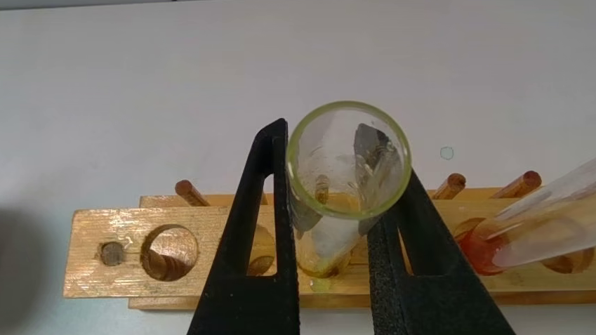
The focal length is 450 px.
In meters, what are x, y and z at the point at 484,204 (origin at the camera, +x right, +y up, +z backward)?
(0.074, -0.014, -0.182)

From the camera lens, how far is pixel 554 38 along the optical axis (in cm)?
31.2

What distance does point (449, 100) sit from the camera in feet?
0.979

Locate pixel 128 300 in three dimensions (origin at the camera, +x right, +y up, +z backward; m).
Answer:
(-0.098, -0.077, -0.260)

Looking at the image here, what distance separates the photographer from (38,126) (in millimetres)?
306

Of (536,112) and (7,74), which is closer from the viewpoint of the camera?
(536,112)

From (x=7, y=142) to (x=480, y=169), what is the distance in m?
0.312

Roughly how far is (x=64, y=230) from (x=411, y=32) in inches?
10.46

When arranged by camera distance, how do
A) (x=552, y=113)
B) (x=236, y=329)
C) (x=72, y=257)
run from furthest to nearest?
(x=552, y=113) > (x=72, y=257) > (x=236, y=329)

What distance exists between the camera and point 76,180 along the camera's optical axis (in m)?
0.290

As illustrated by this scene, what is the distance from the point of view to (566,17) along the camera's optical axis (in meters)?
0.317

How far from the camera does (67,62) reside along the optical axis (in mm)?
324

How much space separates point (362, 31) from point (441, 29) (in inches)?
2.17

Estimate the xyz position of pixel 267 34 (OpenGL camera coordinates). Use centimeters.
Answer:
(-2.2, 9.7, -32.5)

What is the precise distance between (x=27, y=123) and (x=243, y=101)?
152 millimetres

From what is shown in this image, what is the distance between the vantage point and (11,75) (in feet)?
1.059

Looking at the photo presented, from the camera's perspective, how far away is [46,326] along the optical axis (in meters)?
0.256

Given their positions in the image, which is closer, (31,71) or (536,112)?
(536,112)

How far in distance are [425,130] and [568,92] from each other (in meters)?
0.098

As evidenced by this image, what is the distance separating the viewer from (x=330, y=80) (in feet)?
1.010

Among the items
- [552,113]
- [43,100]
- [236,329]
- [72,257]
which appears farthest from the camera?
[43,100]

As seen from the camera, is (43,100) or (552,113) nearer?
(552,113)

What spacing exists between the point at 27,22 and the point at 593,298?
0.418 metres
